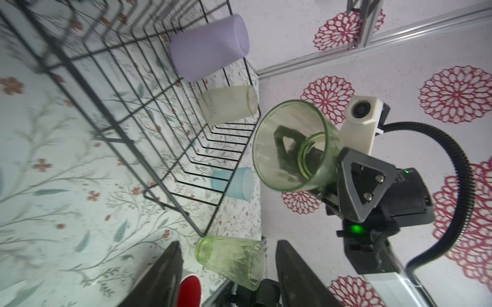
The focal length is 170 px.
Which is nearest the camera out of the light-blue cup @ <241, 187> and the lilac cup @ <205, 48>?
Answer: lilac cup
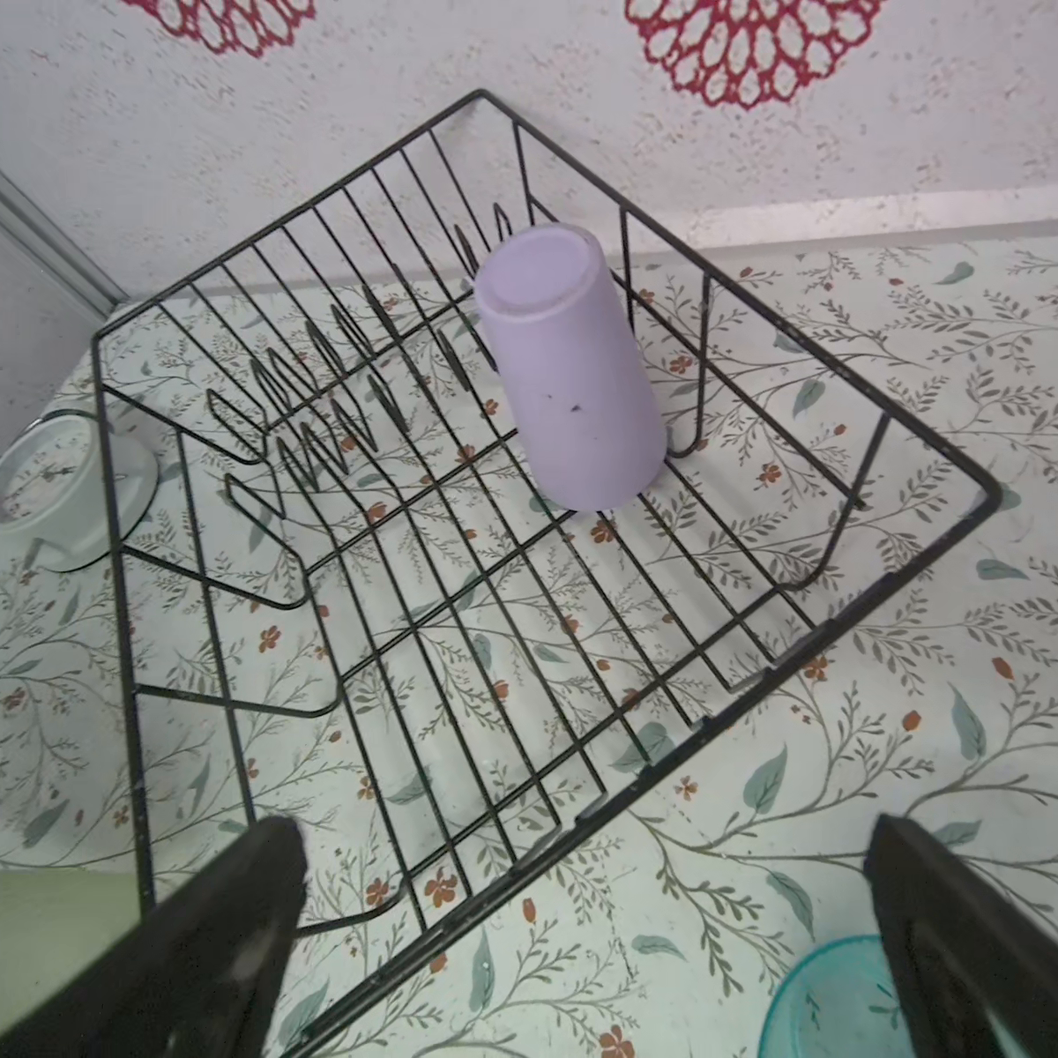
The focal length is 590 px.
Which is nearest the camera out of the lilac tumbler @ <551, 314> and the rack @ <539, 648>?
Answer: lilac tumbler
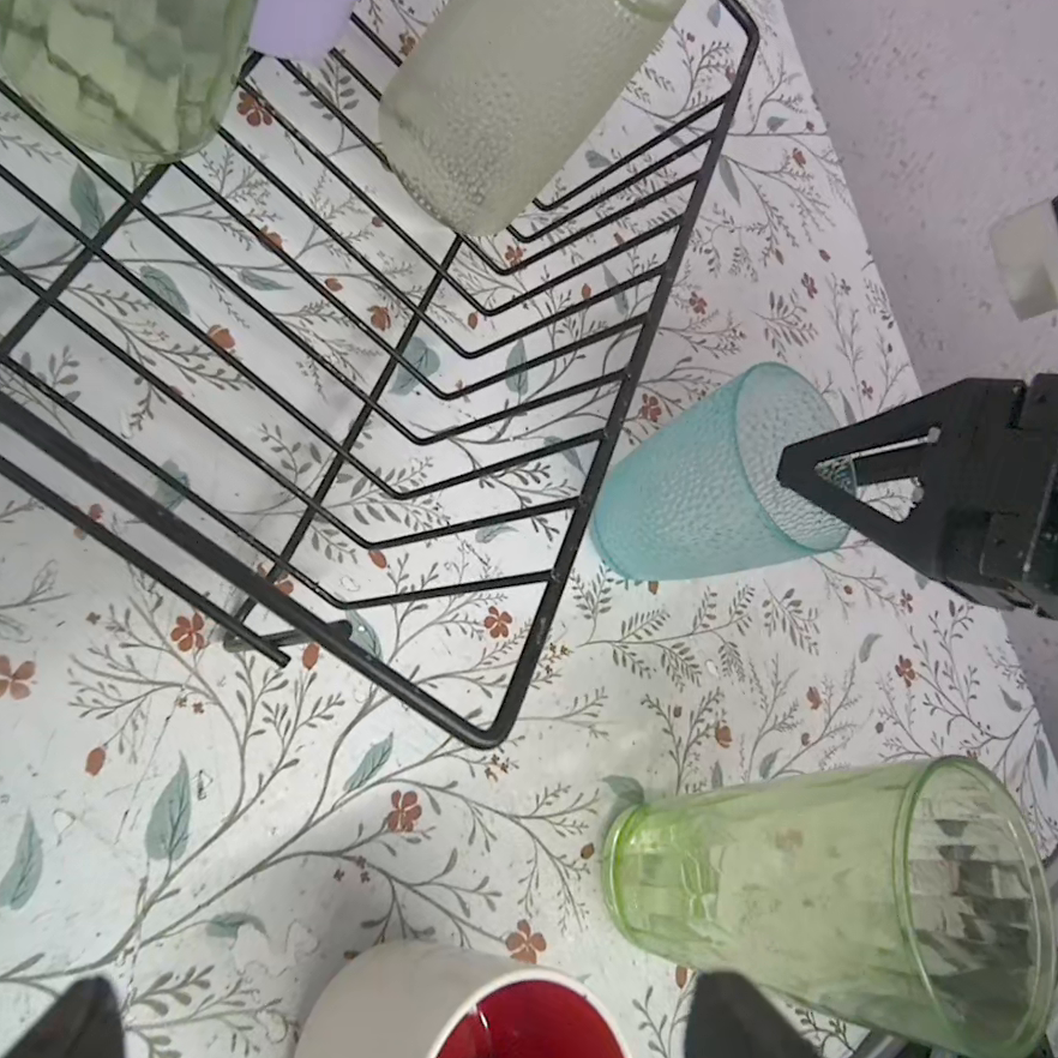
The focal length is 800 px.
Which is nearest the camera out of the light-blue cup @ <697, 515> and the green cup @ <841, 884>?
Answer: green cup
